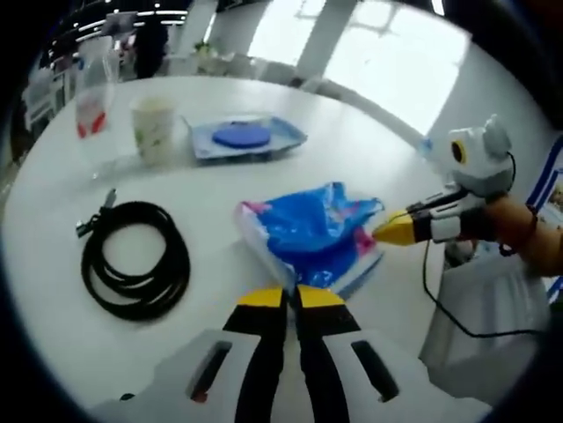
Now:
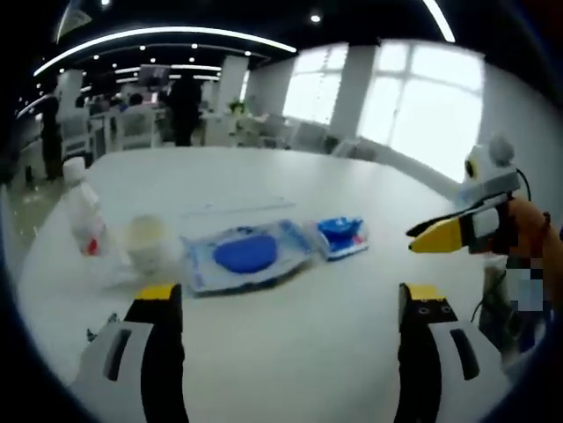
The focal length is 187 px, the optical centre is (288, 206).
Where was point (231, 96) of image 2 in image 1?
[197, 37]
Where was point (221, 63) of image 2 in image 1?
[187, 6]
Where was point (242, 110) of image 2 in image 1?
[207, 50]
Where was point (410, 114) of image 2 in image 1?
[381, 65]
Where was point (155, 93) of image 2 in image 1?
[118, 41]
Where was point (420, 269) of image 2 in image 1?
[388, 176]
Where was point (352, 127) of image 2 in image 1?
[320, 69]
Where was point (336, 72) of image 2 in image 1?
[310, 18]
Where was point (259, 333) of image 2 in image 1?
[267, 191]
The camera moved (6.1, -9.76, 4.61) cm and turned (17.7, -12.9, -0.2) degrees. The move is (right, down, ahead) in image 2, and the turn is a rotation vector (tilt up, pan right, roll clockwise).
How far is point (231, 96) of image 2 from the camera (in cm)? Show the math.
In image 1: (197, 37)
Lens distortion: too large to triangulate
Depth by eye ≈ 468.9 cm
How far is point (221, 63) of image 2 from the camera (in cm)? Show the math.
In image 1: (187, 6)
Lens distortion: too large to triangulate
Depth by eye ≈ 426.7 cm
